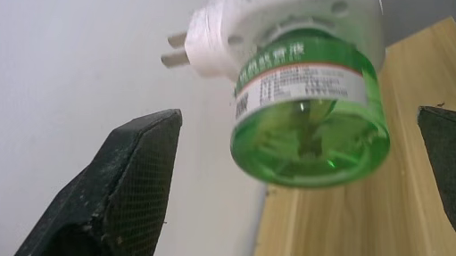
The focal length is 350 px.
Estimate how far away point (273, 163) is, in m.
0.10
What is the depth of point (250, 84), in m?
0.09
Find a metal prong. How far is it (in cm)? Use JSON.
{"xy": [171, 60], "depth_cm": 14.2}
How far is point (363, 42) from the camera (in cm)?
10.8
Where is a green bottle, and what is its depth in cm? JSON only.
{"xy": [301, 94], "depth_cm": 8.4}
